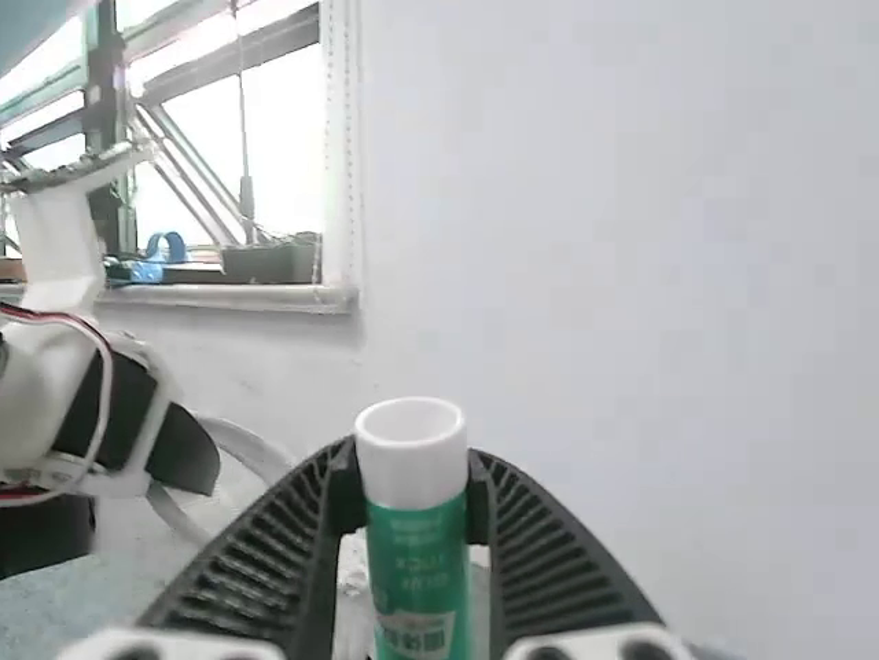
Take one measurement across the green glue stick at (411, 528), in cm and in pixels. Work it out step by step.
Actual size ≈ 1.9 cm
Endpoints: (367, 529), (466, 527)
Size in the image = √((466 − 367)² + (529 − 527)²) = 99 px
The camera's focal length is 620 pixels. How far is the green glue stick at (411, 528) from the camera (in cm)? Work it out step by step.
Distance = focal length × actual size ÷ size in the image = 620 × 1.9 ÷ 99 = 11.9 cm
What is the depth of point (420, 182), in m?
0.703
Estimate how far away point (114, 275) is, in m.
1.171
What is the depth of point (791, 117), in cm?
47.5
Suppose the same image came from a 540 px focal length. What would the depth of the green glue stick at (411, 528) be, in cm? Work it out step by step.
Distance = focal length × actual size ÷ size in the image = 540 × 1.9 ÷ 99 = 10.4 cm
